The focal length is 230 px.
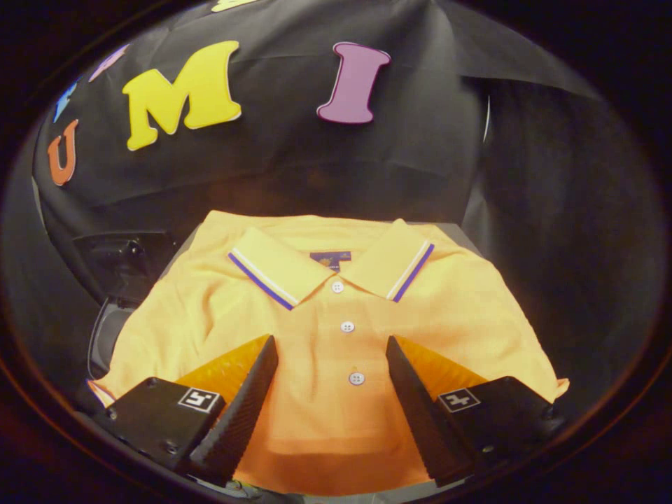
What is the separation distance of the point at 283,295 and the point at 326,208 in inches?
20.27

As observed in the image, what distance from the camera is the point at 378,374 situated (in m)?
0.112

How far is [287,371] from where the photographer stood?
110 millimetres

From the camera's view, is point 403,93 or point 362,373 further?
point 403,93

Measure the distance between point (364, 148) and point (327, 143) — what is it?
0.309ft

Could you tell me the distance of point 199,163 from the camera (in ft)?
1.537

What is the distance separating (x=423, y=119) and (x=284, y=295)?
0.556 m

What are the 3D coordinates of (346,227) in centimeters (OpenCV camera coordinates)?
(1.2, -3.0, 24.5)

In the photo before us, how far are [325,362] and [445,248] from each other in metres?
0.152

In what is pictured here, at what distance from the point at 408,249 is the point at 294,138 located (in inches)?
18.24

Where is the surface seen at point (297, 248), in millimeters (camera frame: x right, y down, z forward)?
(-35, -3, 208)

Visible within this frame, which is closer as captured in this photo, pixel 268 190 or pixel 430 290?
pixel 430 290

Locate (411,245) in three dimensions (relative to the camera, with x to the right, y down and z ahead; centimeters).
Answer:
(6.2, -0.6, 17.8)

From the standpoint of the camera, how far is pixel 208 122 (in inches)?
15.28

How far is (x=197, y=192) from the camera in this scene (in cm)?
53.1

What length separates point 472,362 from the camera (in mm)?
107

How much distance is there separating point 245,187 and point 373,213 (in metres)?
0.372

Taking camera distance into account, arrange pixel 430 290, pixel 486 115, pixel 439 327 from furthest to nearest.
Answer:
1. pixel 486 115
2. pixel 430 290
3. pixel 439 327

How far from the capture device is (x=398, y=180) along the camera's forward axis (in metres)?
0.561

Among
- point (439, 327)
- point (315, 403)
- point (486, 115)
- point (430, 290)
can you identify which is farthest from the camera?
point (486, 115)

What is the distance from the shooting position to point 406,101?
407 mm

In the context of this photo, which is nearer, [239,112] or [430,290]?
[430,290]

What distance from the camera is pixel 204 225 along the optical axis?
0.806ft
